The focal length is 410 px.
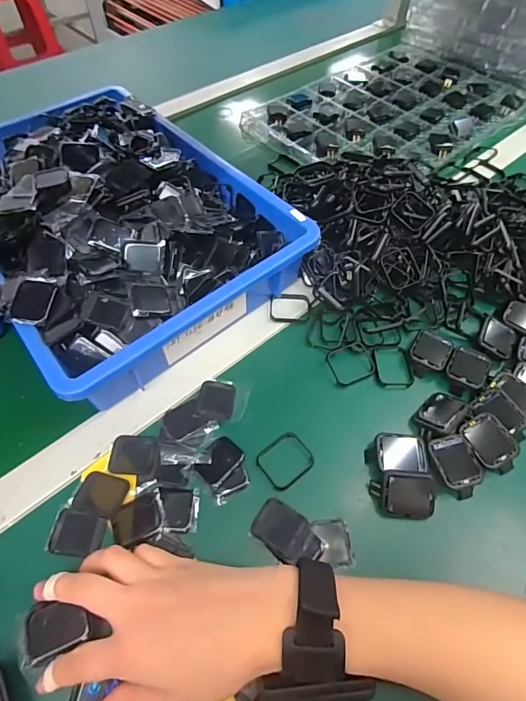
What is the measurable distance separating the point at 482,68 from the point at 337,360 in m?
0.73

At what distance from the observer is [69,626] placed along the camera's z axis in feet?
0.96

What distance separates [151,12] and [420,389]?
4.949 ft

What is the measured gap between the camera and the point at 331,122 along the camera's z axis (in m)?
0.64

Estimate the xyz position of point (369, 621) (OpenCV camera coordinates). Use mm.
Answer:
(61, 155, 251)

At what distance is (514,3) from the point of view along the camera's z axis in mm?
648

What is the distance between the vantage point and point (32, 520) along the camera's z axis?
1.120 ft

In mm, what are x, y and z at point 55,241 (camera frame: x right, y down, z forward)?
(-196, -104, 376)

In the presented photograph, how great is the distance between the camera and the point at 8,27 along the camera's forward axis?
6.470 feet

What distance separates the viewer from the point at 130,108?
516 mm

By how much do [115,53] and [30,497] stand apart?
1.14 meters

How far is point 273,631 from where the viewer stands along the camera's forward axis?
245 millimetres

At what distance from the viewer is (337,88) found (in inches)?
27.50

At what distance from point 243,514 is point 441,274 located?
1.058ft

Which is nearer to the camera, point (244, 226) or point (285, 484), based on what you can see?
point (285, 484)

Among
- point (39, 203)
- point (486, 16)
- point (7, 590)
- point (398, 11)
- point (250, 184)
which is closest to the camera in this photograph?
point (7, 590)

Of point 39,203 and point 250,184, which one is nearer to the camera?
point 39,203

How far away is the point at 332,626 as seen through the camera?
0.798 ft

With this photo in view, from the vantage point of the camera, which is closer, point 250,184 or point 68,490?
point 68,490

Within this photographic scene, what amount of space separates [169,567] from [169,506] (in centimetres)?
5.7

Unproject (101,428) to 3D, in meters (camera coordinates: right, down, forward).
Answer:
(-0.148, 0.069, 0.377)

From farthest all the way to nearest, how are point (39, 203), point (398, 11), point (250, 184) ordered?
point (398, 11), point (250, 184), point (39, 203)

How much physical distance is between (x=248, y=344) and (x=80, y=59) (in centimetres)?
102.1
